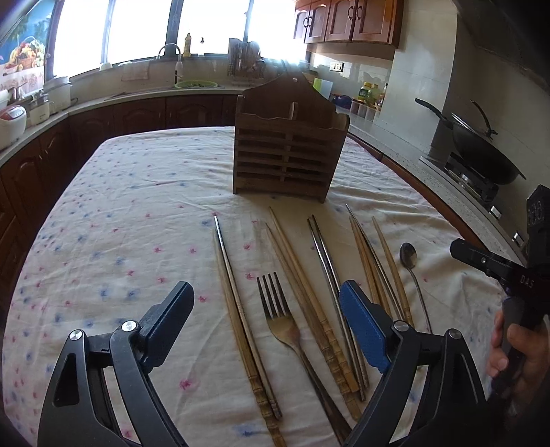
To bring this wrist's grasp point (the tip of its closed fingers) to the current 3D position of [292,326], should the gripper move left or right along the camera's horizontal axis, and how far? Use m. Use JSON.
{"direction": "right", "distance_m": 0.024}

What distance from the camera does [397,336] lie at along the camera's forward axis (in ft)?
0.20

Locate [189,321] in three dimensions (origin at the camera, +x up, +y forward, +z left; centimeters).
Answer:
(-7.8, 15.4, 6.2)

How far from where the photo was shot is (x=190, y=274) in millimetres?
189

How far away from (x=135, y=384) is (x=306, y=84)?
0.35 meters

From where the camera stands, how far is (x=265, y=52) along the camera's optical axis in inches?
58.04

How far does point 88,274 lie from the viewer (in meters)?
0.16

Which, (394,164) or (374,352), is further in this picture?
(394,164)

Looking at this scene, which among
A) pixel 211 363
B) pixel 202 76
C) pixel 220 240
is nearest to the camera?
pixel 211 363

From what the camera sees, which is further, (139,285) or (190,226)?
(190,226)

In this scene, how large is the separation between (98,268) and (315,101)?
0.36 metres

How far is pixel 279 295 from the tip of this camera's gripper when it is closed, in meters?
0.07

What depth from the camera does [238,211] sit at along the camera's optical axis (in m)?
0.27

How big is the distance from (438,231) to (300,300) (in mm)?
342

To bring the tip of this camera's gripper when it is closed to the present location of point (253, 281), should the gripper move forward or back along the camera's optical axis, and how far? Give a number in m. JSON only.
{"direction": "forward", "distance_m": 0.065}

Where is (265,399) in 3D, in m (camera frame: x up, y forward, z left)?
(-0.123, 0.114, -0.001)

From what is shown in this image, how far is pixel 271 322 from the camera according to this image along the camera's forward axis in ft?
0.54

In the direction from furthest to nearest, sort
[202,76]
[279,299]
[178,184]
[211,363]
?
[202,76]
[178,184]
[279,299]
[211,363]

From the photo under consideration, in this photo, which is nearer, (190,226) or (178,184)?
(190,226)

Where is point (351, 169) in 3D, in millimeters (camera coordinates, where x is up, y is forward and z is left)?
(132, 450, -201)

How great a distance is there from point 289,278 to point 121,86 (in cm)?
193.5

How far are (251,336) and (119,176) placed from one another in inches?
13.24

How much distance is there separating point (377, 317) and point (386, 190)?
15.86 inches

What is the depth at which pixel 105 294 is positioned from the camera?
0.494 feet

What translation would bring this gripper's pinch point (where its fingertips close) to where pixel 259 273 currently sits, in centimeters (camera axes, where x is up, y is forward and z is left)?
(-1.1, 7.3, 0.5)

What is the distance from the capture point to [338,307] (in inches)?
7.10

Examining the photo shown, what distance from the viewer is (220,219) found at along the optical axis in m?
0.26
